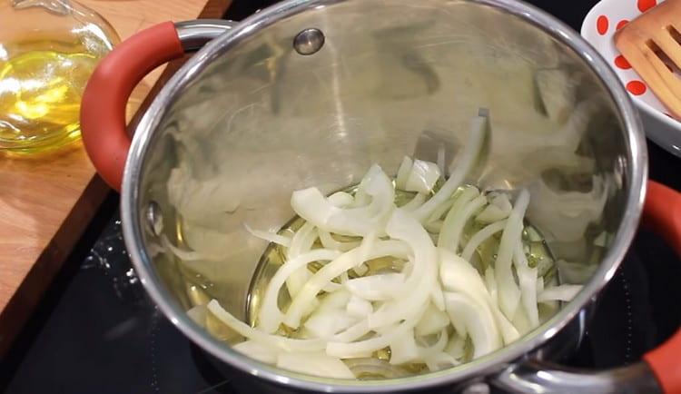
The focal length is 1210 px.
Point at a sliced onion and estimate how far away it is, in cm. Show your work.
Position in the image: (507, 256)
Endpoints: (506, 316), (522, 190)
Size in pixels = sqrt((522 - 506)**2 + (316 - 190)**2) = 127 px
Physical size ~ 5.5 cm
Distance from the camera = focal length * physical size / size in pixels = 1210 * 5.5 / 127 = 52.4 cm
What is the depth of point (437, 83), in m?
0.545
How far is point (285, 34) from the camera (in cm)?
50.5
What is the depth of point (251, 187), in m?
0.553
